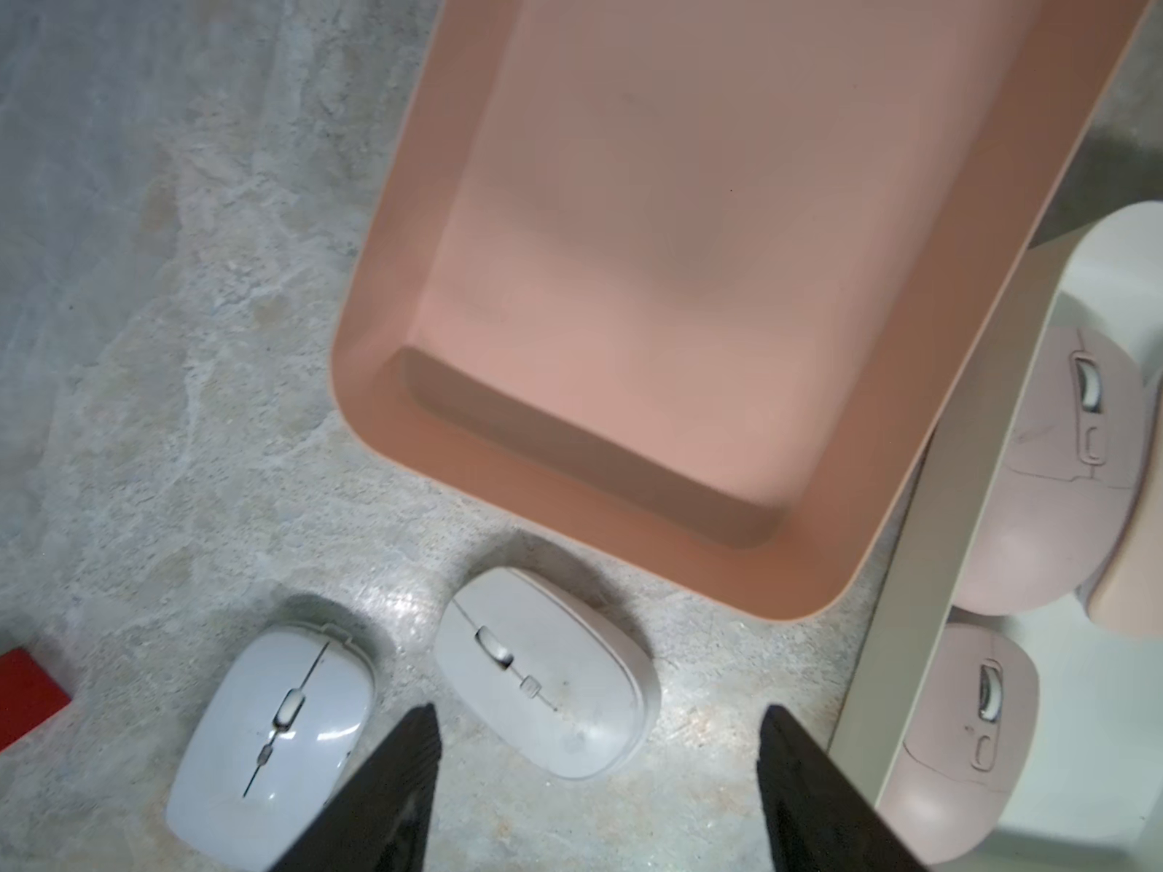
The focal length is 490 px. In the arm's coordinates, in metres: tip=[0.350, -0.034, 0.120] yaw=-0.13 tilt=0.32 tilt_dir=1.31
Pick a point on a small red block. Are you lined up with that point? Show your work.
Small red block: at (30, 696)
Where the gripper would land: (585, 530)
Offset right in the image ≈ -0.223 m
Offset up in the image ≈ -0.058 m
Image right, in the arm's axes = (cos(yaw), sin(yaw)) = (cos(-0.13), sin(-0.13)) = (0.992, -0.130)
Image up, in the arm's axes = (-sin(yaw), cos(yaw)) = (0.130, 0.992)
Move = offset right × image right + offset up × image up = -0.223 × (0.992, -0.130) + (-0.058) × (0.130, 0.992) = (-0.229, -0.029) m
New position = tip + move = (0.350, -0.034) + (-0.229, -0.029) = (0.121, -0.063) m
Distance to move = √((-0.229)² + (-0.029)²) = 0.231 m
Lined up (within 0.02 m)? 0.231 ≥ 0.02, so no
